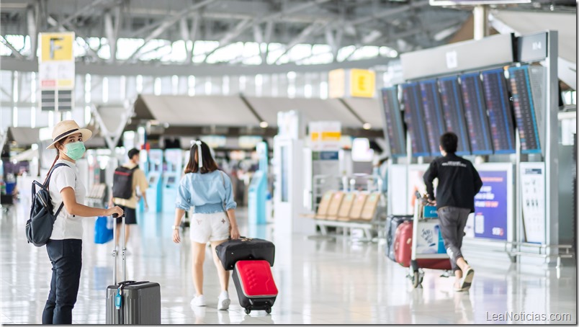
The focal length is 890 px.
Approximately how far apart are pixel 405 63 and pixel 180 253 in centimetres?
483

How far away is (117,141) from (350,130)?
9.88 metres

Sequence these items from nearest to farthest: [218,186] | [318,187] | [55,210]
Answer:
[55,210]
[218,186]
[318,187]

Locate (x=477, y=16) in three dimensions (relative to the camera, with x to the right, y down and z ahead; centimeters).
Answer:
(307, -239, 1448)

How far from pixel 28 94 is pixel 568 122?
151ft

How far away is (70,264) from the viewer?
5.92 meters

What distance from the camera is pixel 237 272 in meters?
7.84

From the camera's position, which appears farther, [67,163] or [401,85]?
[401,85]

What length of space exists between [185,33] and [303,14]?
262 inches

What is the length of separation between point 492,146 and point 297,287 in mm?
4542

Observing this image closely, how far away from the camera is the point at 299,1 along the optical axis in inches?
1633

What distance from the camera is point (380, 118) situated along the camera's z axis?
35.9 meters

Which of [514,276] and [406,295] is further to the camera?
[514,276]

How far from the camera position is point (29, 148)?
174ft

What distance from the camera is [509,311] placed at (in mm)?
8172

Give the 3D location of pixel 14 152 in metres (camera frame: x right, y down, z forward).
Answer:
(-17.02, -0.69, 54.75)

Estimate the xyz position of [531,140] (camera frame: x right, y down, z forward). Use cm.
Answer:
(337, -32, 1233)

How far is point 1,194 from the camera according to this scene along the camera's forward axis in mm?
29188

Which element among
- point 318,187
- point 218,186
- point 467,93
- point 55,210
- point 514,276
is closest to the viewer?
point 55,210

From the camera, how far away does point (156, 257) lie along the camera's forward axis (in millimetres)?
13477

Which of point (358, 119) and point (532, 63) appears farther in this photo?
point (358, 119)

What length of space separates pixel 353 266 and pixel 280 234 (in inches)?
267

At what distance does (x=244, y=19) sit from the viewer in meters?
42.4
